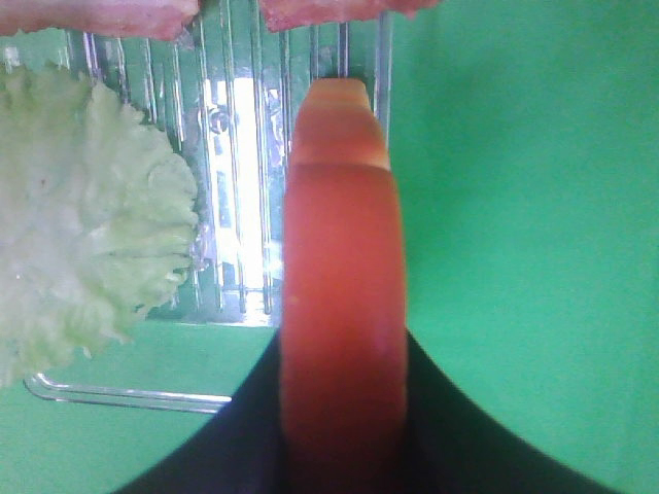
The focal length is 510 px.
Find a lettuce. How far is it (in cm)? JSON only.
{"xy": [82, 206], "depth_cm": 20.0}
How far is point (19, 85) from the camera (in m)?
0.174
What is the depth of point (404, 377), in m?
0.078
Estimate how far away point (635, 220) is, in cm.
20.4
